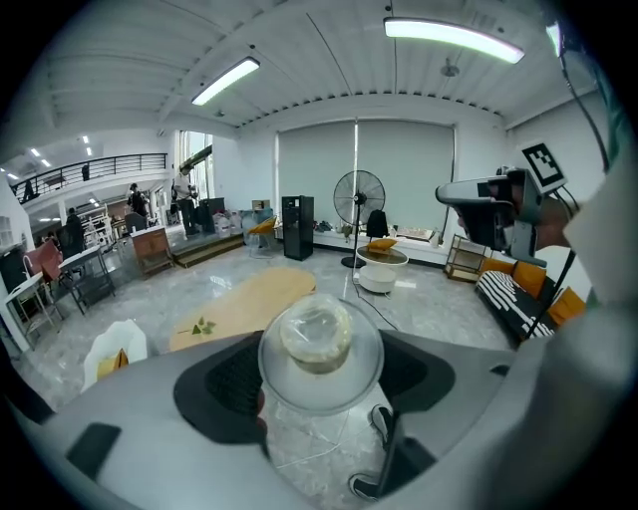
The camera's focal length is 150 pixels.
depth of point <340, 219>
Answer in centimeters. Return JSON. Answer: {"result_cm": 306.5}
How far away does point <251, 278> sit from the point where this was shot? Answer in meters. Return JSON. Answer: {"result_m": 1.115}
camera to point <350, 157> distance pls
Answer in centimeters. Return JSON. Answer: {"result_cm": 260.5}
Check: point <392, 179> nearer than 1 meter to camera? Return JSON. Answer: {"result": false}
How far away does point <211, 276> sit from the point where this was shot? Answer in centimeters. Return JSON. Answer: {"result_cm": 201.7}
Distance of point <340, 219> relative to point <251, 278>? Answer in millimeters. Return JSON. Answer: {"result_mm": 2365}
